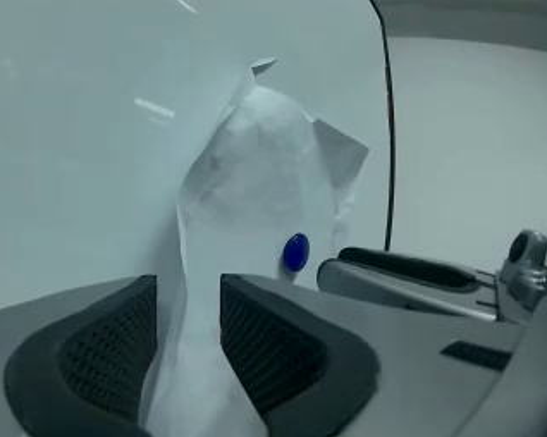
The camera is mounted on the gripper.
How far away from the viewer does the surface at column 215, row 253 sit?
approx. 0.147 m
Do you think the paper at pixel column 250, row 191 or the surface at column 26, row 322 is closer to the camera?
the surface at column 26, row 322
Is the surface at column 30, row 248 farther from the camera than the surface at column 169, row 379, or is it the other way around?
the surface at column 169, row 379
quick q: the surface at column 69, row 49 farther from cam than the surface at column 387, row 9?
no
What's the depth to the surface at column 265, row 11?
approx. 0.168 m
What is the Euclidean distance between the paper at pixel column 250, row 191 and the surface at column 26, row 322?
approx. 0.133 m
